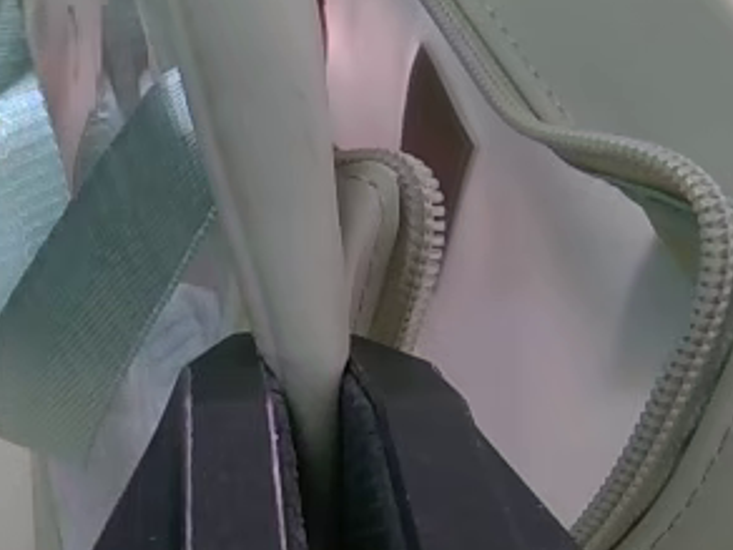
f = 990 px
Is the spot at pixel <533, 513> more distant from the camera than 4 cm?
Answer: Yes.
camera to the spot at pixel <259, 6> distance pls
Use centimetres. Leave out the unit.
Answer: 11
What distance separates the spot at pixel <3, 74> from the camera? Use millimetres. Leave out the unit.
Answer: 214
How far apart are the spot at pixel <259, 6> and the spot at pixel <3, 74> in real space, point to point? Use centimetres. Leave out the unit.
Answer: 13
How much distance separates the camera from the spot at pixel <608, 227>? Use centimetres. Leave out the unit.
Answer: 11
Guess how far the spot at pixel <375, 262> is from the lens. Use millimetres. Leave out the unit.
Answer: 108
